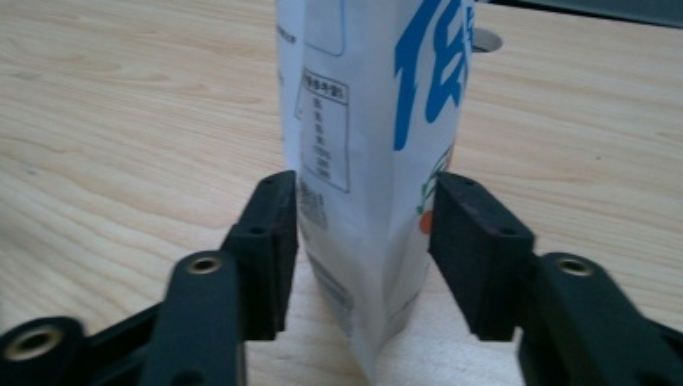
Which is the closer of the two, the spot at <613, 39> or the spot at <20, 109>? the spot at <20, 109>
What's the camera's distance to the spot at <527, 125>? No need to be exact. 0.24 meters
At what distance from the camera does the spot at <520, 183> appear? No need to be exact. 0.21 meters
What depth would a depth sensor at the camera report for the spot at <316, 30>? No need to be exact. 0.07 meters
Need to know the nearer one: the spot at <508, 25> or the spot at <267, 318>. the spot at <267, 318>
